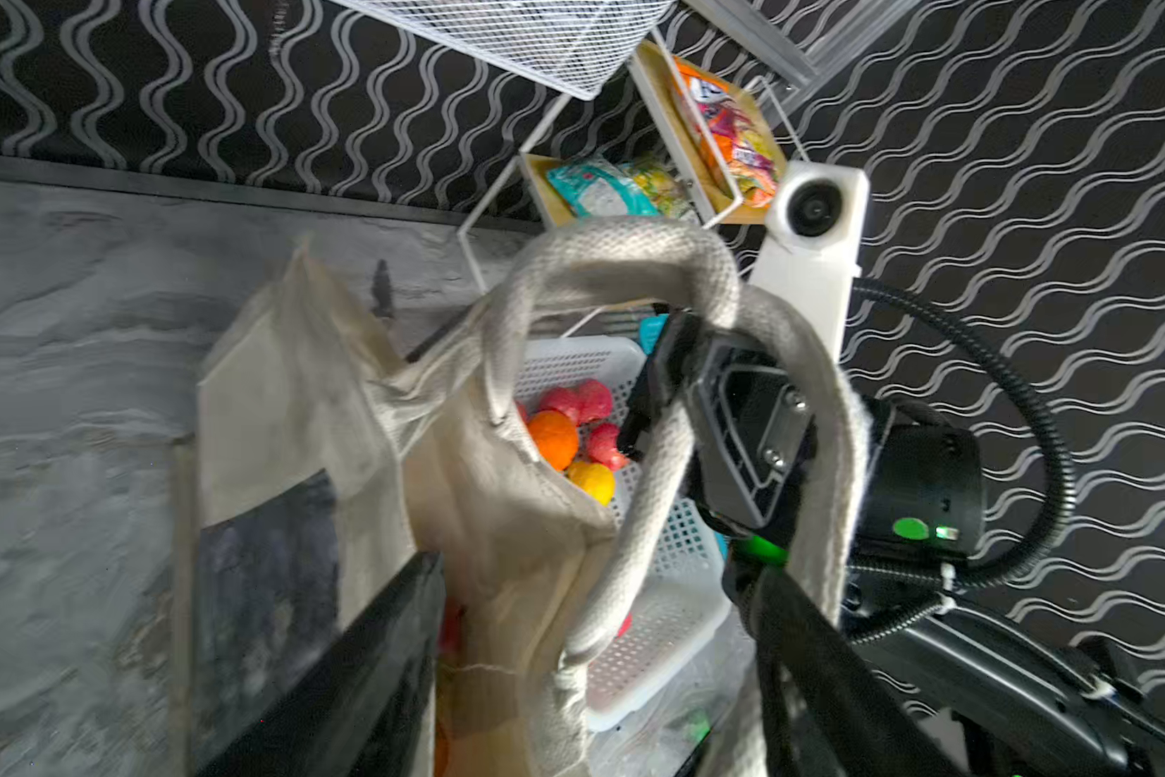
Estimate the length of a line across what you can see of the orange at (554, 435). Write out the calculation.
True size ~ 6.6 cm
Opposite edges: (537, 414), (572, 458)
Size in pixels = sqrt((572 - 537)**2 + (458 - 414)**2) = 56 px
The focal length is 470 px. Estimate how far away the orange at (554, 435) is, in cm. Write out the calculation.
Distance from the camera = focal length * true size / size in pixels = 470 * 6.6 / 56 = 55.4 cm
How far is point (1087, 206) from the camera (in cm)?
55.4
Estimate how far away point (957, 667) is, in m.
0.271
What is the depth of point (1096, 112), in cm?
54.6
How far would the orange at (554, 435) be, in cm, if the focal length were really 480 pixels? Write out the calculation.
Distance from the camera = focal length * true size / size in pixels = 480 * 6.6 / 56 = 56.6 cm
